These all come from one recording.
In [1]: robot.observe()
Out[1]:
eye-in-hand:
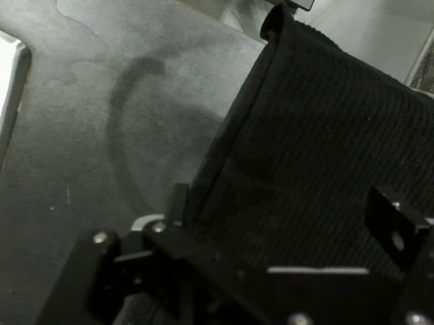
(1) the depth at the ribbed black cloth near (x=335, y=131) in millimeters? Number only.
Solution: 235
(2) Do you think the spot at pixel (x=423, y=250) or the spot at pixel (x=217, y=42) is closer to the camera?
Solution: spot at pixel (x=423, y=250)
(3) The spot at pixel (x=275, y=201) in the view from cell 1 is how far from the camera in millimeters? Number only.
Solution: 243
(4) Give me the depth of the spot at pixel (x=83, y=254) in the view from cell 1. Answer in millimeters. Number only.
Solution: 99
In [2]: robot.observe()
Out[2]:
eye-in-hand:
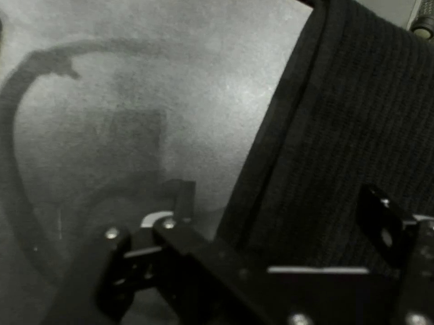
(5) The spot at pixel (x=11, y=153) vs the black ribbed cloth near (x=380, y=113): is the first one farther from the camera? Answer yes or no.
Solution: No
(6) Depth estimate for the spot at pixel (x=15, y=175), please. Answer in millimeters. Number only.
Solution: 154
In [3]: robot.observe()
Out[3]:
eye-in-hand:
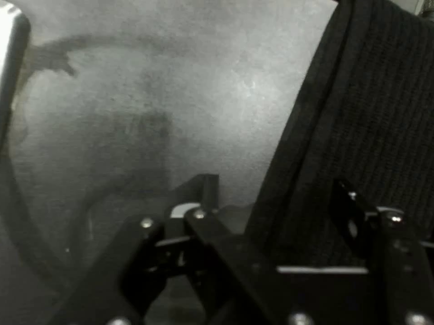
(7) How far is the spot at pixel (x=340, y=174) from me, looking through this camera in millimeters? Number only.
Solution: 176
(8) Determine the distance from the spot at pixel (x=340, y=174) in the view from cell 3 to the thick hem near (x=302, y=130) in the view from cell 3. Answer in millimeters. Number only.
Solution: 31
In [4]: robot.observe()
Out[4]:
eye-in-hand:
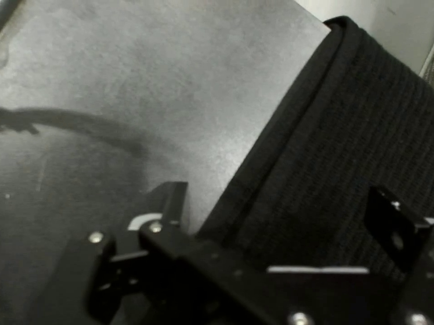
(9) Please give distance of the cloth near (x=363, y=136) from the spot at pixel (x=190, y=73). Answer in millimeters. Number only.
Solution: 100
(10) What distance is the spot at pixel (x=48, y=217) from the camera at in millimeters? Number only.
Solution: 148
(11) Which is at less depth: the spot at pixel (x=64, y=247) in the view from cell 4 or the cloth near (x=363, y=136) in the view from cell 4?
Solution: spot at pixel (x=64, y=247) in the view from cell 4
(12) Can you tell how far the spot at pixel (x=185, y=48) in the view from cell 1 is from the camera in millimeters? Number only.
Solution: 218
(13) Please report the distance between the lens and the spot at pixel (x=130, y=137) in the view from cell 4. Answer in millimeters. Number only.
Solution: 159
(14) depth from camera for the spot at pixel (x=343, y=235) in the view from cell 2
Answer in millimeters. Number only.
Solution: 187
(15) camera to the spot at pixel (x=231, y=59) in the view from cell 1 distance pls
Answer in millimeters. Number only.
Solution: 223
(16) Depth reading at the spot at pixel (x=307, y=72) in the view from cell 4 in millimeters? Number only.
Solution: 180
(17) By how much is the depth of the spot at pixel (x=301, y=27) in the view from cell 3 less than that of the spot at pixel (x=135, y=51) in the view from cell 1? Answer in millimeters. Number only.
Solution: 44
